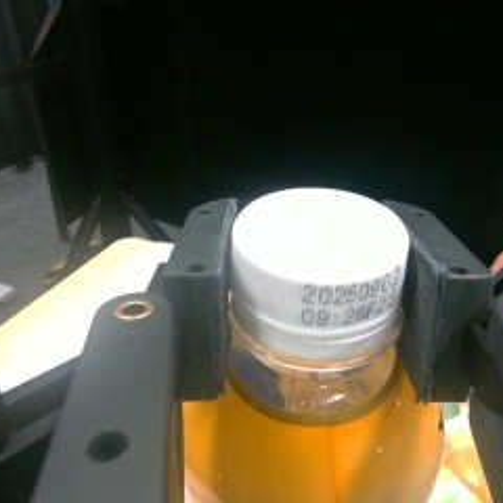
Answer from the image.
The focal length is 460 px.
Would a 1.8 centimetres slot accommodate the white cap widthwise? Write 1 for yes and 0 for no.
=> 0
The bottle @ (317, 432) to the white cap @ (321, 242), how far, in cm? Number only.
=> 3.7
